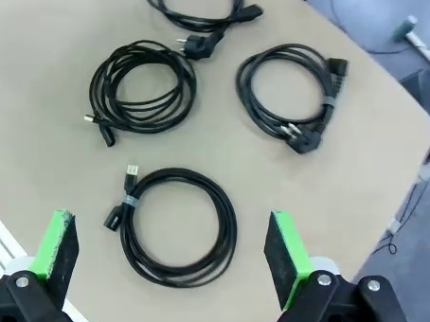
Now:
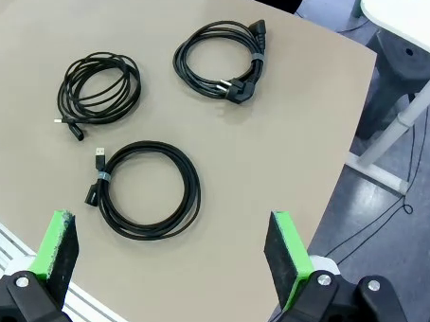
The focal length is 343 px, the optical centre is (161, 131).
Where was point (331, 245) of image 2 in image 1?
hidden
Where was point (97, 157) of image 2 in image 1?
[127, 176]
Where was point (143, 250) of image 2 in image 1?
[161, 294]
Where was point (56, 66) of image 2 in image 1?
[94, 41]
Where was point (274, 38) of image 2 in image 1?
[348, 80]
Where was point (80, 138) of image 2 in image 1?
[111, 144]
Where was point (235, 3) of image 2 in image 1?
[315, 23]
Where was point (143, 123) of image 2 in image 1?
[187, 145]
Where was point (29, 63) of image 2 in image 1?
[62, 28]
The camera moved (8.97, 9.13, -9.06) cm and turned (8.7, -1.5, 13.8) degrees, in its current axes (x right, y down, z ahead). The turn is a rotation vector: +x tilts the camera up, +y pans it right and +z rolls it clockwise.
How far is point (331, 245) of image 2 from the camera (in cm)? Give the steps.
Same point in image 1: hidden, so can't triangulate
Estimated depth ≈ 121.5 cm
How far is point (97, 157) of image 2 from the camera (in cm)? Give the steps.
Same point in image 1: (127, 176)
Lens distortion: small
With the camera's turn undone = (127, 176) rotated by (-8.7, 1.5, -13.8) degrees = (153, 236)
Disparity in y = 236 − 157 = 79 px
Pixels from centre = 236 − 131 = 105 px
Depth = (focal length × move down − pixels from centre × move ahead) / disparity = (343 × 9.13 − 105 × (-9.06)) / 79 = (3131.59 − (-951.3)) / 79 = 4082.89 / 79 = 51.7 cm
